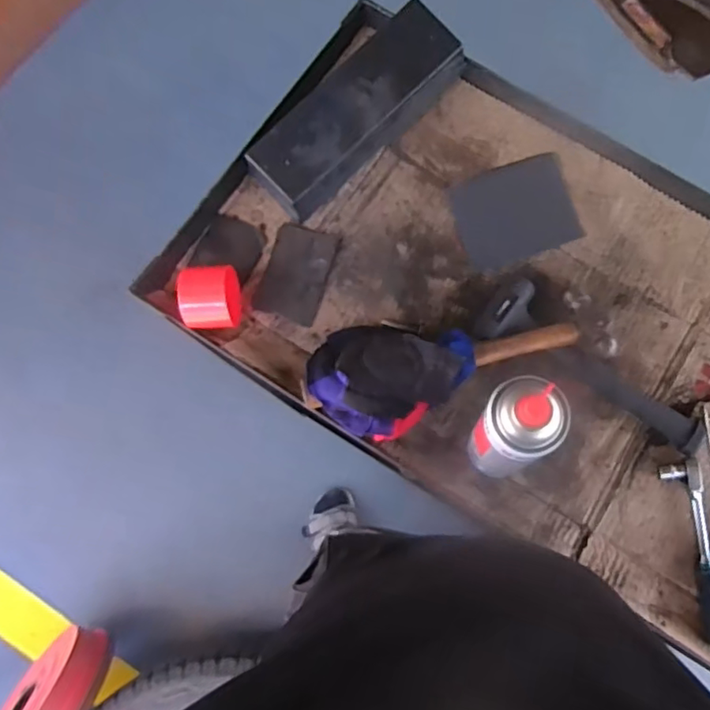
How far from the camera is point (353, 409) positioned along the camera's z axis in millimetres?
593

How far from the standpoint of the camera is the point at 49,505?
1595 millimetres

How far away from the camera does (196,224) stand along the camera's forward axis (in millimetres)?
719

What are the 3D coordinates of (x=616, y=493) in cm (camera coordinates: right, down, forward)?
(28.6, 14.9, 59.8)

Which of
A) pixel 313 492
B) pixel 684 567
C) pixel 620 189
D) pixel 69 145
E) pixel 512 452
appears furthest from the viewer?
pixel 313 492

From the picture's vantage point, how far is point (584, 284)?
66.3 centimetres

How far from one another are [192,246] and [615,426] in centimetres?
52.4

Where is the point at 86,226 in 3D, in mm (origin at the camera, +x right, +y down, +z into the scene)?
(-644, -318, 1592)

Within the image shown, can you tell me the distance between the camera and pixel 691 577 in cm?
57.1

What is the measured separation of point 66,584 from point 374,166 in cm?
137.9

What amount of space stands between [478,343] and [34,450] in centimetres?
133.6

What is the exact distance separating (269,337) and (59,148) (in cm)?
106.8

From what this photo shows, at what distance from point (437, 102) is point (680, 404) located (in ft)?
1.541

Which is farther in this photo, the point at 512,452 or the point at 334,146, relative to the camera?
the point at 334,146

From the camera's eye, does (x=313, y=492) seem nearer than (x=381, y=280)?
No

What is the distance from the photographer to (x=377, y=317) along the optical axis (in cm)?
68.8

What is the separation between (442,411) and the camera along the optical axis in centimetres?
66.5

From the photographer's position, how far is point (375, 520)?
5.323 feet

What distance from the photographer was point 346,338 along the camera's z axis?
25.64 inches

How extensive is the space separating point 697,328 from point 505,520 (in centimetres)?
31.5

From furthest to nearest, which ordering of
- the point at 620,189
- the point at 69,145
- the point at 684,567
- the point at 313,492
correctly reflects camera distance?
the point at 313,492, the point at 69,145, the point at 620,189, the point at 684,567

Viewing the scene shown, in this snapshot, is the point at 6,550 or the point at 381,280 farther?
the point at 6,550

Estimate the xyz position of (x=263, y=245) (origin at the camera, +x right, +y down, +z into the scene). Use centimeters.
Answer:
(-9.8, -12.7, 71.2)
